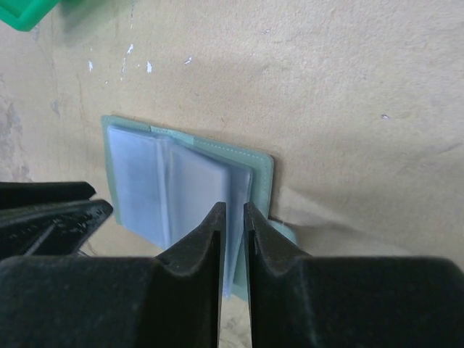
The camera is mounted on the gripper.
1. Which way is the light blue bifold card holder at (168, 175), left or right of the gripper jaws?
left
2. Lateral offset direction of the green plastic bin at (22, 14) relative to the TCP: left or right?
Left, I think.
3. How far past the fingertips, in the pointing direction, is the green plastic bin (centimeters)?
13.4 centimeters along the approach axis.
4. Estimate the distance from the camera to the light blue bifold card holder. [centimeters]
Estimated at 20.4 centimeters.
